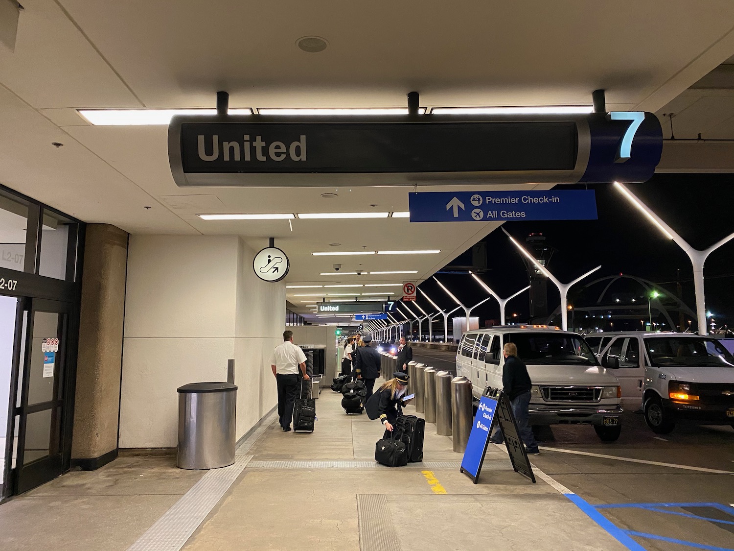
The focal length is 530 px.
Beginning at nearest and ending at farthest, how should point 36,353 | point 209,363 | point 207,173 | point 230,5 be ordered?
point 230,5
point 207,173
point 36,353
point 209,363

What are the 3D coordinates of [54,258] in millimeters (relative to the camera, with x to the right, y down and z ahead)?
(-4647, -247, 7863)

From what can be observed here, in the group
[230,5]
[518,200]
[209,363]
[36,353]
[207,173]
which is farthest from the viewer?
[209,363]

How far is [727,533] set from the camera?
539 centimetres

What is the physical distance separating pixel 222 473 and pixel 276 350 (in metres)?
3.49

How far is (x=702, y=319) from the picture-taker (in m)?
14.5

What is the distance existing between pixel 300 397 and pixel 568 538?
27.3 feet

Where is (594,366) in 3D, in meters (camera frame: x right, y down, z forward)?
(4.39, 1.75, 10.22)

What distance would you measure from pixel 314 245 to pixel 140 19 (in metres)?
7.93

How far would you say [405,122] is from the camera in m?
3.72

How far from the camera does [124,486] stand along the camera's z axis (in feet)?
23.6

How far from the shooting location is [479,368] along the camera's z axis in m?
12.2

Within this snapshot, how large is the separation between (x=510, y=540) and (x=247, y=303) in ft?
22.0

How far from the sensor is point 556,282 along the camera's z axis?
94.4 feet

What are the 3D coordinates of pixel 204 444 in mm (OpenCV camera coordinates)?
(-2443, 2550, 7977)

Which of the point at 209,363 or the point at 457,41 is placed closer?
the point at 457,41

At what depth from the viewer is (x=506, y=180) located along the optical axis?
3.79 metres

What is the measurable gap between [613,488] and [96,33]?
7.48 meters

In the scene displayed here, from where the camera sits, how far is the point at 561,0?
305 centimetres

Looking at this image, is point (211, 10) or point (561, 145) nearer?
point (211, 10)

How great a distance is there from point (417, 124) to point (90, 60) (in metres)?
2.26

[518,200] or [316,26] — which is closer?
[316,26]

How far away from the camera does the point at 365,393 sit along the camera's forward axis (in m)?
13.5
